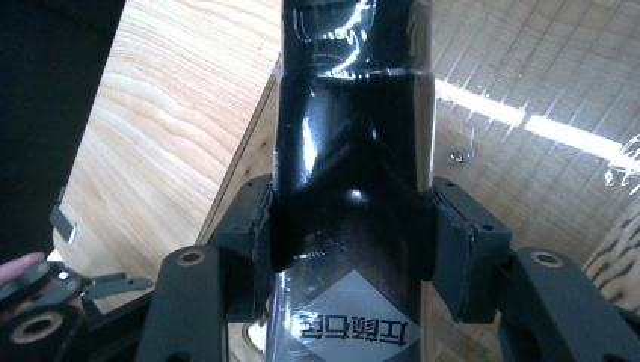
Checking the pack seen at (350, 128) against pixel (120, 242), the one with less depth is the pack seen at (350, 128).
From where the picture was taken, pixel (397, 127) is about 7.8 cm away.
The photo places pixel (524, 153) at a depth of 16.3 cm.
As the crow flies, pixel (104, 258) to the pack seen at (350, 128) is 35.6 cm.
